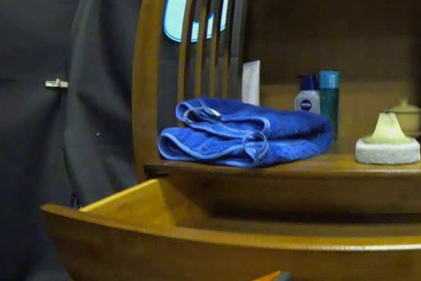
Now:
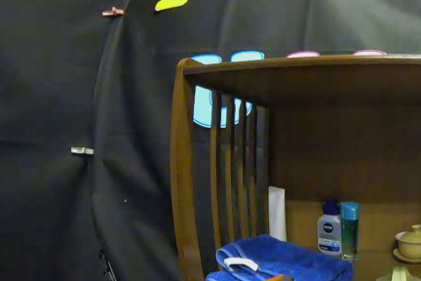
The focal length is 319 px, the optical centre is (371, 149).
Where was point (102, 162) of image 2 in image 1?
[76, 95]
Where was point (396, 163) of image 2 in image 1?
[378, 42]
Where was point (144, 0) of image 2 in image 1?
out of view
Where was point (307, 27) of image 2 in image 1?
out of view
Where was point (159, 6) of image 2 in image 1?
out of view
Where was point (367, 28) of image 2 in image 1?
out of view
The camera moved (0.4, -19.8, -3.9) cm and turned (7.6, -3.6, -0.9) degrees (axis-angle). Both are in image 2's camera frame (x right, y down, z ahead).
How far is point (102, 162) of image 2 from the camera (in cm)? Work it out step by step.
In image 1: (76, 95)
Lens distortion: too large to triangulate
Depth by eye ≈ 95.5 cm
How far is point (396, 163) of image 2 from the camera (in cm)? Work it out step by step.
In image 1: (378, 42)
Lens distortion: too large to triangulate
Depth by eye ≈ 67.6 cm
